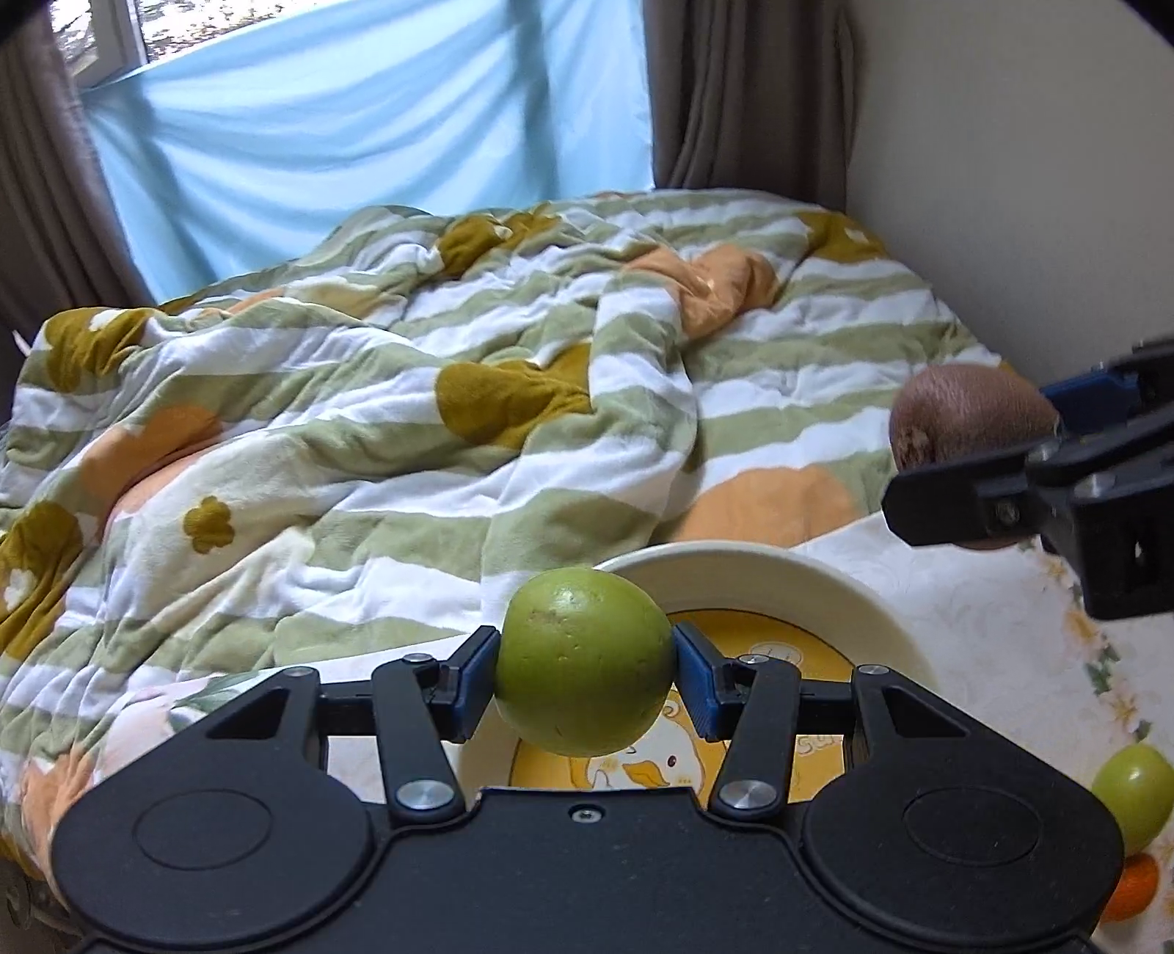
the green fruit located at column 588, row 654 physical width (meters): 0.041
the brown kiwi located at column 952, row 412–the green fruit located at column 588, row 654 distance (meters): 0.099
